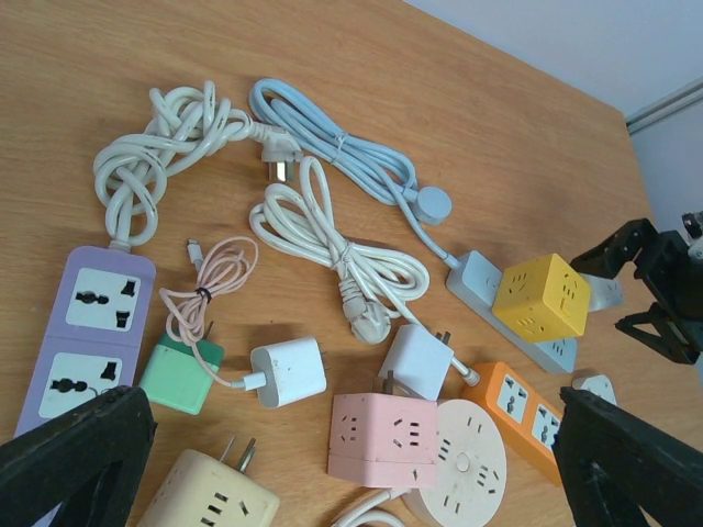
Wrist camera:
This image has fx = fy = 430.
(1) If a horizontal line sweeps down the photo from its top edge, which would it touch first, the yellow cube at x=543, y=296 or the green charger?
A) the green charger B) the yellow cube
Solution: B
(2) If you cut out the yellow cube at x=543, y=296 and the green charger and pasted them in a row reversing their left-to-right order, which would be leftmost, the green charger or the yellow cube at x=543, y=296?
A) the green charger B) the yellow cube
Solution: B
(3) Approaching the yellow cube at x=543, y=296 to sweep it over to the purple power strip: come at it from the right or left, in camera terms?
A) left B) right
Solution: B
(4) Where, right or left, would the green charger be in a top-bottom flipped copy of the picture?
A) right B) left
Solution: B
(5) To back away from the purple power strip, should the gripper move toward the left or right side of the image?
A) right B) left
Solution: A
(6) If a photographer sorted just the yellow cube at x=543, y=296 and the purple power strip into near and far layers, would the yellow cube at x=543, y=296 go in the foreground or the background?
A) the background B) the foreground
Solution: A
